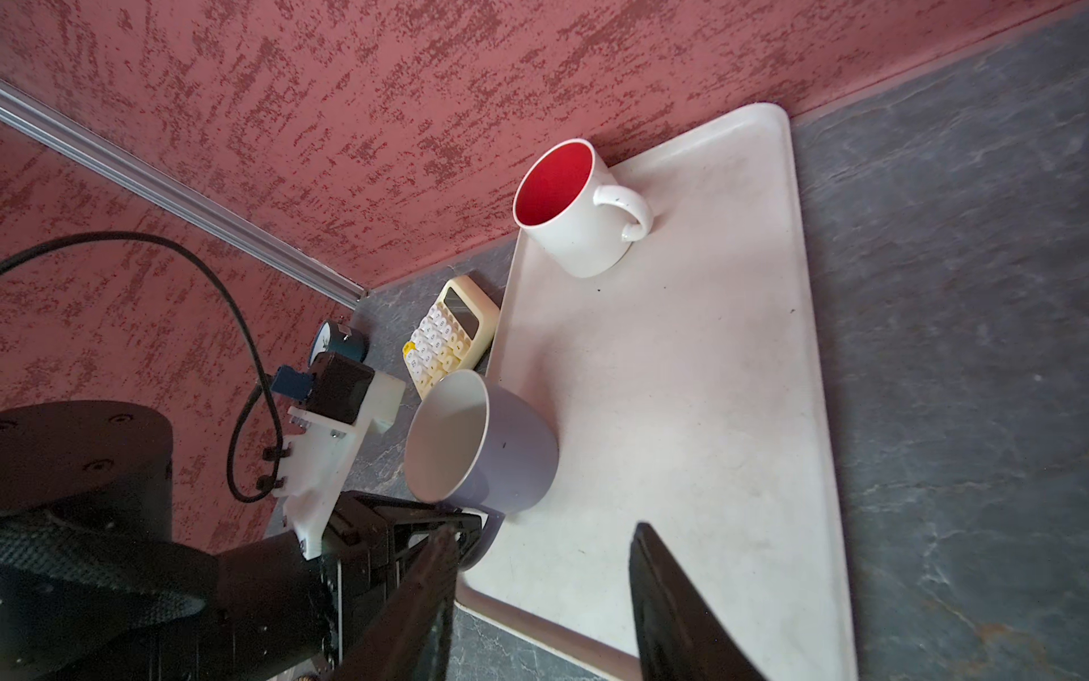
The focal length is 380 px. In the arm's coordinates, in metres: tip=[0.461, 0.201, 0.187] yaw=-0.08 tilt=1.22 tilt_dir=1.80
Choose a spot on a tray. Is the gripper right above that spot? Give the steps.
Tray: at (706, 413)
Where the gripper would land: (737, 590)
Gap right in the picture ~ 0.010 m (measured in the arm's xy plane; from this camera angle, the point appears left of the landing spot)
Gap up in the picture ~ 0.090 m
Picture right, in the arm's axes = (cos(yaw), sin(yaw)) = (cos(-0.08), sin(-0.08)) = (0.997, -0.080)
Picture up, in the arm's axes = (-sin(yaw), cos(yaw)) = (0.080, 0.997)
Move = gap right * picture right + gap up * picture up = 0.010 * (0.997, -0.080) + 0.090 * (0.080, 0.997) = (0.017, 0.089) m
Target = tip + move = (0.461, 0.201) + (0.017, 0.089) = (0.478, 0.290) m
Distance to move = sqrt(0.017**2 + 0.089**2) = 0.091 m
Lined up (within 0.02 m)? 0.091 >= 0.02, so no
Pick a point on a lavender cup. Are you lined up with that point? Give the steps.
Lavender cup: at (490, 448)
Where the gripper would land: (737, 590)
Gap right in the picture ~ -0.107 m
Gap up in the picture ~ 0.075 m
Picture right, in the arm's axes = (cos(yaw), sin(yaw)) = (cos(-0.08), sin(-0.08)) = (0.997, -0.080)
Picture up, in the arm's axes = (-sin(yaw), cos(yaw)) = (0.080, 0.997)
Move = gap right * picture right + gap up * picture up = -0.107 * (0.997, -0.080) + 0.075 * (0.080, 0.997) = (-0.101, 0.083) m
Target = tip + move = (0.461, 0.201) + (-0.101, 0.083) = (0.360, 0.284) m
Distance to move = sqrt((-0.101)**2 + 0.083**2) = 0.131 m
Lined up (within 0.02 m)? 0.131 >= 0.02, so no
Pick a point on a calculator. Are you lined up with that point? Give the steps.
Calculator: at (451, 336)
Where the gripper would land: (737, 590)
Gap right in the picture ~ -0.228 m
Gap up in the picture ~ 0.239 m
Picture right, in the arm's axes = (cos(yaw), sin(yaw)) = (cos(-0.08), sin(-0.08)) = (0.997, -0.080)
Picture up, in the arm's axes = (-sin(yaw), cos(yaw)) = (0.080, 0.997)
Move = gap right * picture right + gap up * picture up = -0.228 * (0.997, -0.080) + 0.239 * (0.080, 0.997) = (-0.208, 0.257) m
Target = tip + move = (0.461, 0.201) + (-0.208, 0.257) = (0.253, 0.458) m
Distance to move = sqrt((-0.208)**2 + 0.257**2) = 0.331 m
Lined up (within 0.02 m)? 0.331 >= 0.02, so no
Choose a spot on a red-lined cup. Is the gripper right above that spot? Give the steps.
Red-lined cup: at (579, 207)
Where the gripper would land: (737, 590)
Gap right in the picture ~ -0.020 m
Gap up in the picture ~ 0.229 m
Picture right, in the arm's axes = (cos(yaw), sin(yaw)) = (cos(-0.08), sin(-0.08)) = (0.997, -0.080)
Picture up, in the arm's axes = (-sin(yaw), cos(yaw)) = (0.080, 0.997)
Move = gap right * picture right + gap up * picture up = -0.020 * (0.997, -0.080) + 0.229 * (0.080, 0.997) = (-0.002, 0.230) m
Target = tip + move = (0.461, 0.201) + (-0.002, 0.230) = (0.459, 0.431) m
Distance to move = sqrt((-0.002)**2 + 0.230**2) = 0.230 m
Lined up (within 0.02 m)? 0.230 >= 0.02, so no
